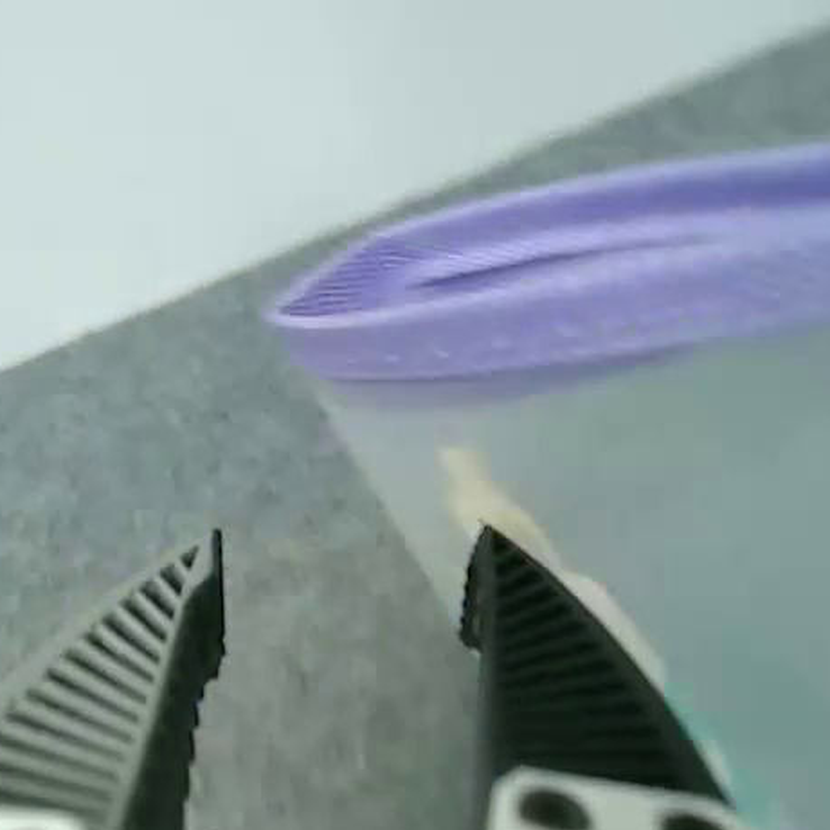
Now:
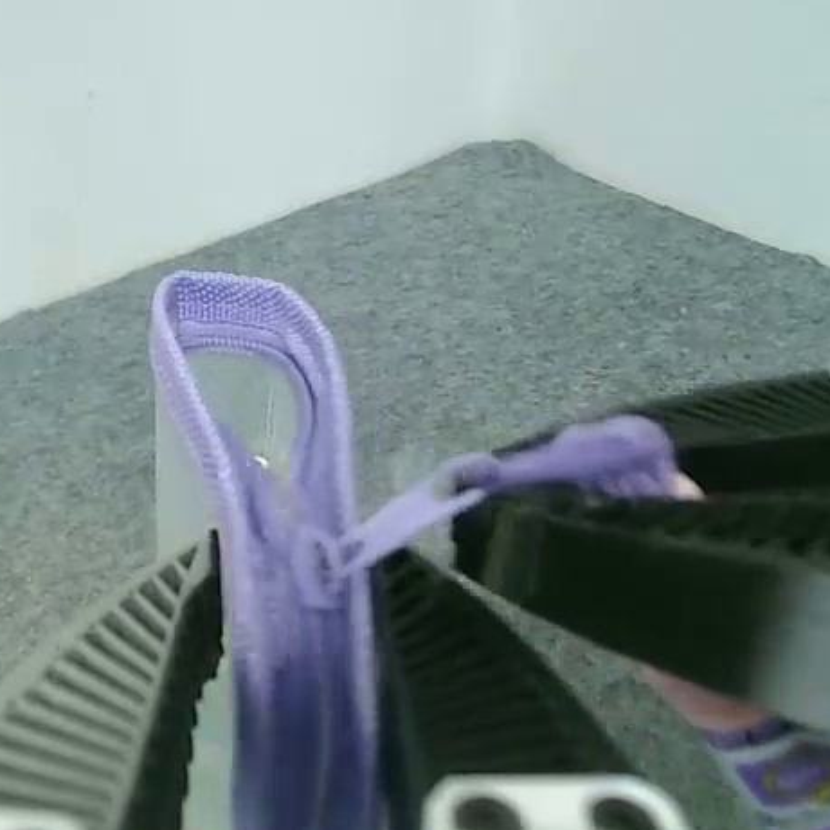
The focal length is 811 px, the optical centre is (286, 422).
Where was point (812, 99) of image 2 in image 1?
out of view
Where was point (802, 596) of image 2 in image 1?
moved
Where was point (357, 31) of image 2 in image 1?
out of view
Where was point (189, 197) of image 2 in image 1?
[596, 54]
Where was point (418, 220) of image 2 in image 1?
out of view
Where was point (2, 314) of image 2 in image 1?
[377, 206]
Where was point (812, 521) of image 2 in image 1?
on the gripper
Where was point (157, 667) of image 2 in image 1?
on the gripper
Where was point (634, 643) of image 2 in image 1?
on the gripper
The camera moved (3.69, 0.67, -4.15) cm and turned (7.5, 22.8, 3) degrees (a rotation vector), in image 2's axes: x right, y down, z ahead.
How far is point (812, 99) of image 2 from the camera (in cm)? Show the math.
Same point in image 1: out of view, so can't triangulate
Estimated depth ≈ 51.0 cm
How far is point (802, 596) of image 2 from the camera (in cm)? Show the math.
Same point in image 1: it moved, so can't triangulate
Estimated depth ≈ 8.5 cm
